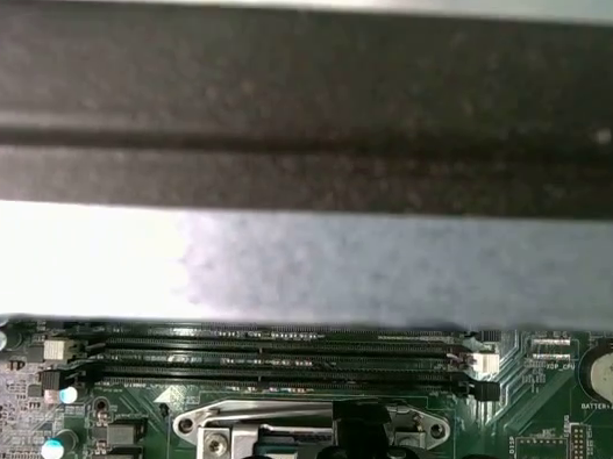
Relative to the camera, the spot at column 520, row 457 sits at a depth of 16.7 cm.
The camera is separated from the spot at column 311, row 354 by 17.0 cm.
The real-world distance between the spot at column 520, row 457 and the spot at column 40, row 329 is approximately 18.4 cm.
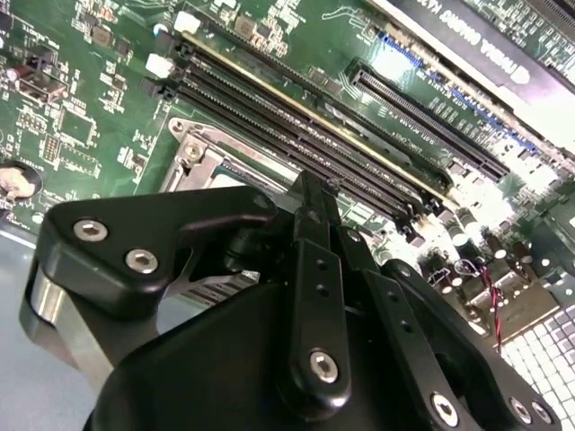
Relative to the camera, the spot at column 13, row 73 sits at a depth of 15.6 cm.
The camera is separated from the spot at column 329, row 197 by 14.5 cm.
The real-world distance between the spot at column 13, row 73 and the spot at column 484, row 224 is approximately 24.5 cm.
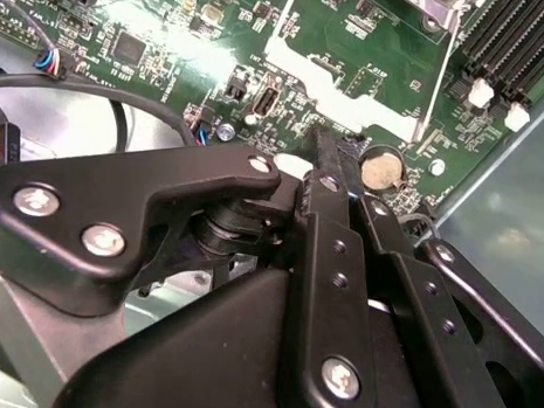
Relative to the camera, the spot at column 171, row 211 sits at a depth of 9.3 cm.
The camera is separated from the spot at column 497, row 261 by 18.6 cm.
The real-world distance between the spot at column 494, row 223 and the spot at column 103, row 87 is approximately 17.6 cm.
